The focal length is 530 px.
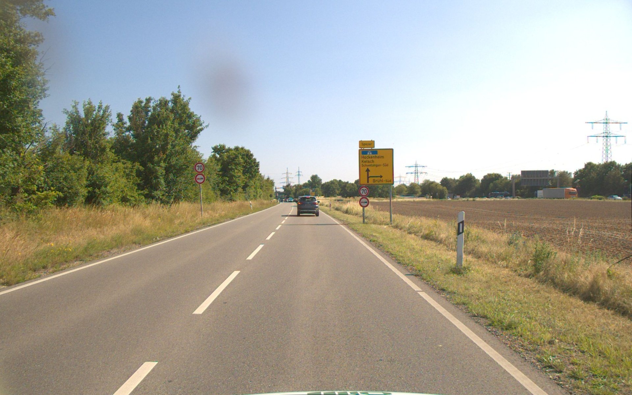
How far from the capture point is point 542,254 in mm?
12600

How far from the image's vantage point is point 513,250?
43.4 ft

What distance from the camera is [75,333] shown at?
597cm

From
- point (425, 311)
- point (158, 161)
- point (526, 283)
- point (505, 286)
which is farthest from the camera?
point (158, 161)

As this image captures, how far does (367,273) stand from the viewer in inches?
418

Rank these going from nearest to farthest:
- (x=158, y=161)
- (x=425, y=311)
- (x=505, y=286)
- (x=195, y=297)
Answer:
(x=425, y=311) < (x=195, y=297) < (x=505, y=286) < (x=158, y=161)

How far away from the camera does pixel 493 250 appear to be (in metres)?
13.6

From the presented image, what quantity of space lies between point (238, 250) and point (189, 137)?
864 inches

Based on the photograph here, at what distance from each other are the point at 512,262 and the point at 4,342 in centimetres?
1032

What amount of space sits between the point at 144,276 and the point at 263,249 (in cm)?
567

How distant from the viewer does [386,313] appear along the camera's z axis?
7.05 m

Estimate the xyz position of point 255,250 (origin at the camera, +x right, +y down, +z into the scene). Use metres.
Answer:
(-1.83, 1.51, 14.90)

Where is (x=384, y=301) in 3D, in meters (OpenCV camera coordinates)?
(0.93, 1.49, 7.76)

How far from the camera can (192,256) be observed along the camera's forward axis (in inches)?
524

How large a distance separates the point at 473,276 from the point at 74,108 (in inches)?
817

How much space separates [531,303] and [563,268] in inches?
104

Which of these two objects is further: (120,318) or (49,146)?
(49,146)

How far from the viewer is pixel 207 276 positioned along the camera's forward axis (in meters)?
10.1

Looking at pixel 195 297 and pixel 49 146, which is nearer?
pixel 195 297

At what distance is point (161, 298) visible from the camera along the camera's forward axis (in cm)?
795

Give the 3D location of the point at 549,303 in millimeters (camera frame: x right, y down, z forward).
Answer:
(3188, 1463, 7429)

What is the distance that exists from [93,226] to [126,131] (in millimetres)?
19790

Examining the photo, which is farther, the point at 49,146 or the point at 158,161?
the point at 158,161
